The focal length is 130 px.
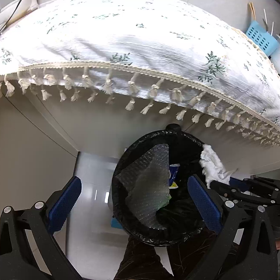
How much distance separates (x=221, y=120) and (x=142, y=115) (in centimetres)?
17.1

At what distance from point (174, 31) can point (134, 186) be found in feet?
1.069

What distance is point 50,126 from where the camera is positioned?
401 millimetres

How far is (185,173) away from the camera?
0.415 meters

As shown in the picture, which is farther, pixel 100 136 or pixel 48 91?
pixel 100 136

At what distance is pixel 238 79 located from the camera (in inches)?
4.80

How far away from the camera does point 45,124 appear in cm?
36.2

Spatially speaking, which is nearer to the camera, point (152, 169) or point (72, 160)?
point (152, 169)

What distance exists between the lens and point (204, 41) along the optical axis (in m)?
0.127

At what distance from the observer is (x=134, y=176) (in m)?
0.320

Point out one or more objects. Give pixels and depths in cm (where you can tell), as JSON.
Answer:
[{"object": "blue wrapper", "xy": [174, 172], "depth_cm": 42.1}, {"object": "black-lined trash bin", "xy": [188, 146], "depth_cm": 33.9}, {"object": "blue basket", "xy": [262, 37]}]

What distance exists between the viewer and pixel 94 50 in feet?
0.368

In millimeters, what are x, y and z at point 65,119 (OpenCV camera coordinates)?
(-224, -63, 350)

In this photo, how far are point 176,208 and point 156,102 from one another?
1.191 feet

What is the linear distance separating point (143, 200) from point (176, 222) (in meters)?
0.120

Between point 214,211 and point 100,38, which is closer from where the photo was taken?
point 214,211

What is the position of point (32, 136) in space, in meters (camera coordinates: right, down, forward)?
(-0.325, -0.010, 0.304)

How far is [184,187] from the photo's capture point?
0.426m
